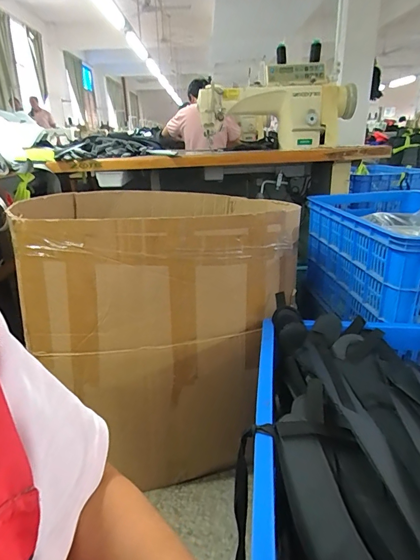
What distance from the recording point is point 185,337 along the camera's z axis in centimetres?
75.3

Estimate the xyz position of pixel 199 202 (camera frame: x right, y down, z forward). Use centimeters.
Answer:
(-3.5, -26.6, 123.2)

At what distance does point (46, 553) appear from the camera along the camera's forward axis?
0.248 metres

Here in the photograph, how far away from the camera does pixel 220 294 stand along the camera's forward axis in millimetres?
751

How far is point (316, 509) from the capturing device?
47.3 cm

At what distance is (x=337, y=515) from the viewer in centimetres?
46.6

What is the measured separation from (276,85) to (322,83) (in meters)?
0.170

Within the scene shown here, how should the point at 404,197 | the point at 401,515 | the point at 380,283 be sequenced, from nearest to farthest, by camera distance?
the point at 401,515, the point at 380,283, the point at 404,197

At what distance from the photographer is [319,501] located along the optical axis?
477mm

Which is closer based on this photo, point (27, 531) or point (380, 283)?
point (27, 531)

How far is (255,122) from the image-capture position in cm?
269.0

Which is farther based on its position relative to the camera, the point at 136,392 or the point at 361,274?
the point at 361,274

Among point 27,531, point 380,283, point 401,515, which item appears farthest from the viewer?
point 380,283

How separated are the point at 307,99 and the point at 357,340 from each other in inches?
36.25

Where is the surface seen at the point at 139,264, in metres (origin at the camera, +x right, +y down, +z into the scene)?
(-0.135, -0.029, 0.686)

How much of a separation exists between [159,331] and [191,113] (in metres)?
1.983

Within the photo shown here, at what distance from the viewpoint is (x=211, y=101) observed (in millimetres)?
1300

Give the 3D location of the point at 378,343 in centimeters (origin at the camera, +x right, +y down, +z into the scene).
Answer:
(34.8, 13.1, 74.2)

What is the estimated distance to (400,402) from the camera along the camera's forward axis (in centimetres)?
61.5

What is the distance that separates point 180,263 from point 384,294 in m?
0.493

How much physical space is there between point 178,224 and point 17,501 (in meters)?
0.538

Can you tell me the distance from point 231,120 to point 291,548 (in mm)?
2453

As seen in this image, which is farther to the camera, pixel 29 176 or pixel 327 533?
pixel 29 176
